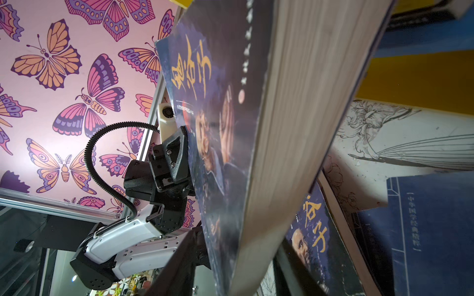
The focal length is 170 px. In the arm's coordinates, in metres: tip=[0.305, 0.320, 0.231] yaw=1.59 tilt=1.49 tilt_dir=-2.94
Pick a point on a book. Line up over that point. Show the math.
Book: at (249, 47)
Going straight down, the gripper lands at: (417, 281)
Offset right in the image ~ 0.083 m, ignoring height (the point only appears left of the landing spot because of the viewpoint)
Offset up in the image ~ 0.007 m
Image right, in the arm's axes = (cos(yaw), sin(yaw)) = (cos(1.59), sin(1.59)) = (-0.019, 1.000)
Image up, in the arm's axes = (-sin(yaw), cos(yaw)) = (-1.000, -0.019)
Move = offset right * image right + offset up * image up = 0.083 * (-0.019, 1.000) + 0.007 * (-1.000, -0.019) = (-0.009, 0.083) m
Goal = tip + move = (0.305, 0.320) + (-0.009, 0.083) = (0.296, 0.403) m
Distance to move = sqrt((-0.009)**2 + 0.083**2) = 0.083 m
Lined up before the move (within 0.02 m)? 0.083 >= 0.02, so no
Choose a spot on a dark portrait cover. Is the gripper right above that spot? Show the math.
Dark portrait cover: at (213, 53)
Going straight down, the gripper lands at: (417, 281)
Offset right in the image ~ 0.070 m, ignoring height (the point only appears left of the landing spot because of the viewpoint)
Offset up in the image ~ 0.041 m
Image right, in the arm's axes = (cos(yaw), sin(yaw)) = (cos(1.59), sin(1.59)) = (-0.019, 1.000)
Image up, in the arm's axes = (-sin(yaw), cos(yaw)) = (-1.000, -0.019)
Move = offset right * image right + offset up * image up = 0.070 * (-0.019, 1.000) + 0.041 * (-1.000, -0.019) = (-0.042, 0.069) m
Goal = tip + move = (0.305, 0.320) + (-0.042, 0.069) = (0.263, 0.389) m
Distance to move = sqrt((-0.042)**2 + 0.069**2) = 0.081 m
Lined up (within 0.02 m)? 0.081 >= 0.02, so no
